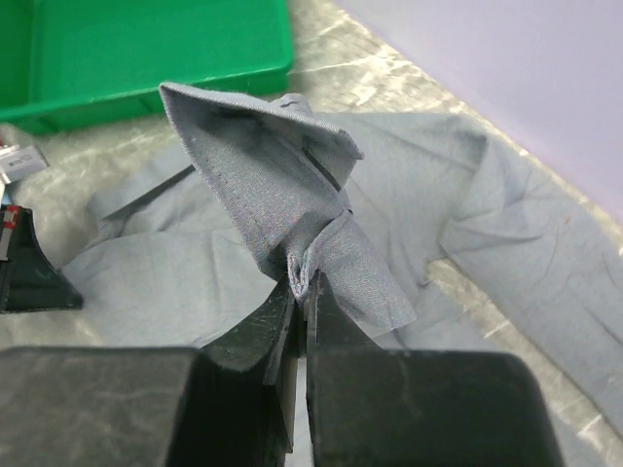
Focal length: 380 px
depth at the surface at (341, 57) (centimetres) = 48
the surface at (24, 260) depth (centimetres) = 36
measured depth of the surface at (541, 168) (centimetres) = 43
